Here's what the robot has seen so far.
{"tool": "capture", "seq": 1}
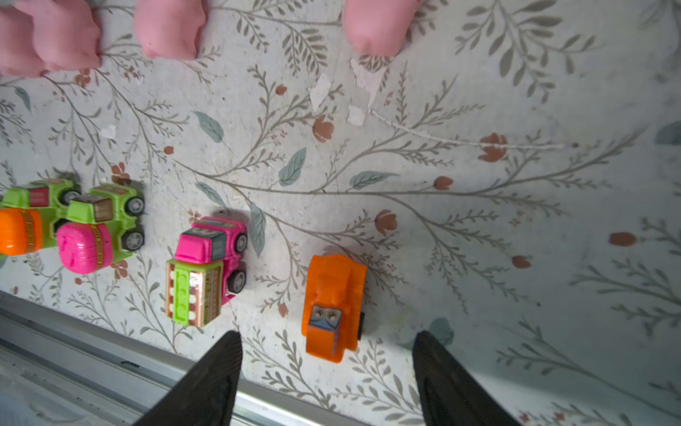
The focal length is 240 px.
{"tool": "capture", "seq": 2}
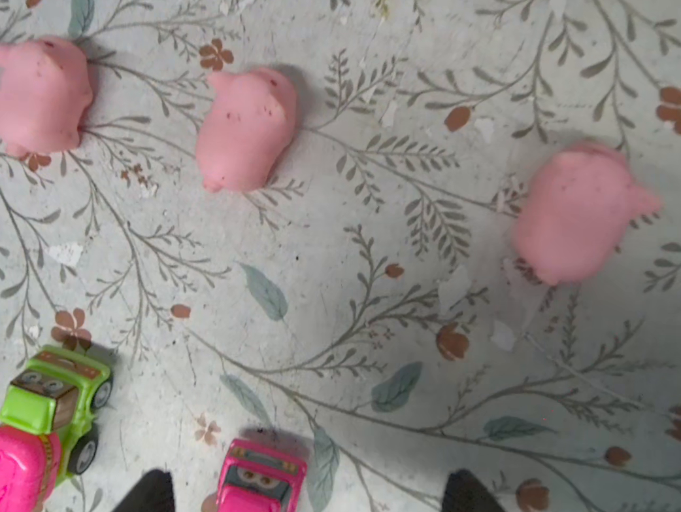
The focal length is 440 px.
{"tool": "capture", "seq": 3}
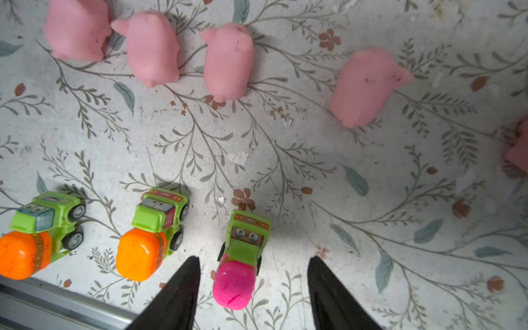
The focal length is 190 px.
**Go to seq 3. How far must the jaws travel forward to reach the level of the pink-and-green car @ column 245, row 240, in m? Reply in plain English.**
0.022 m more.

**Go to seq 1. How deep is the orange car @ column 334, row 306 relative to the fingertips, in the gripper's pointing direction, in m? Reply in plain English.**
0.016 m forward.

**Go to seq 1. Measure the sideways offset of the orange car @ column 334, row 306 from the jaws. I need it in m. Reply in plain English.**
0.004 m to the right, roughly.

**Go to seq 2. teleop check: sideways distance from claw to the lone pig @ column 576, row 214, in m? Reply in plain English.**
0.086 m to the right or so.

